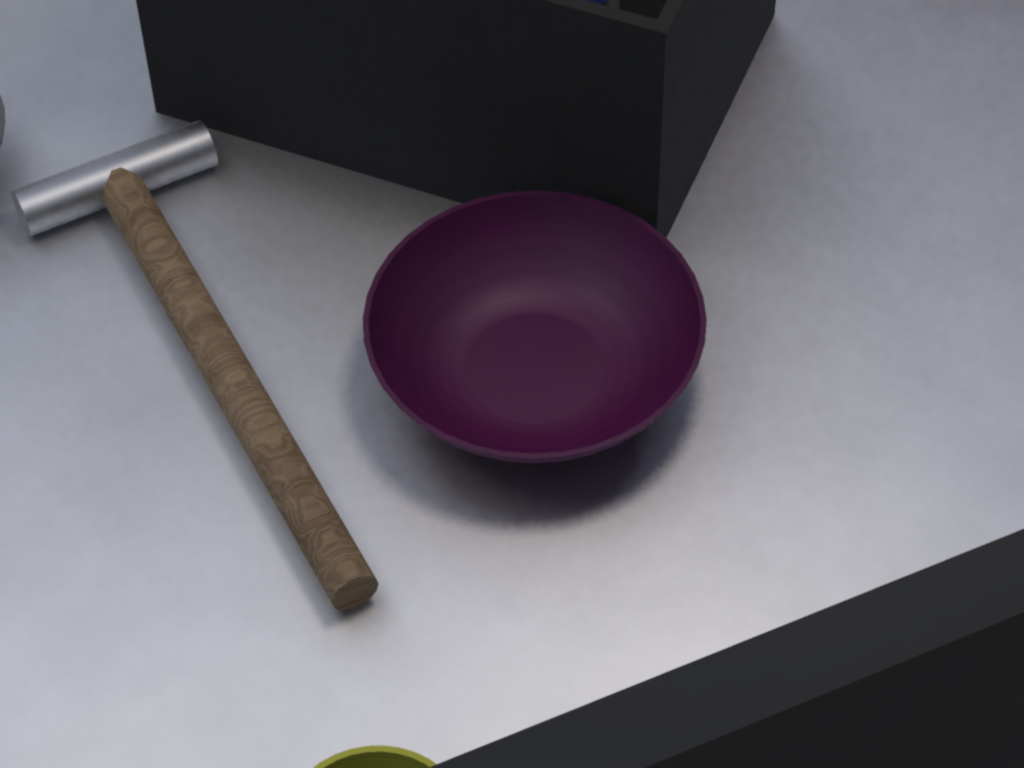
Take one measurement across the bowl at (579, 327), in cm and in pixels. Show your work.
Physical size ≈ 17.3 cm
Endpoints: (363, 327), (705, 327)
Size in pixels = 705 - 363 = 342 px
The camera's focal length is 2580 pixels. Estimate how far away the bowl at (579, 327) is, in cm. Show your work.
Distance = focal length · physical size / size in pixels = 2580 · 17.3 / 342 = 130.5 cm
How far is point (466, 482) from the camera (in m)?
1.30
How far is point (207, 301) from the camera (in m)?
1.34
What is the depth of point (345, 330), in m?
1.36
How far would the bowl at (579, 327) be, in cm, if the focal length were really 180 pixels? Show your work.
Distance = focal length · physical size / size in pixels = 180 · 17.3 / 342 = 9.1 cm
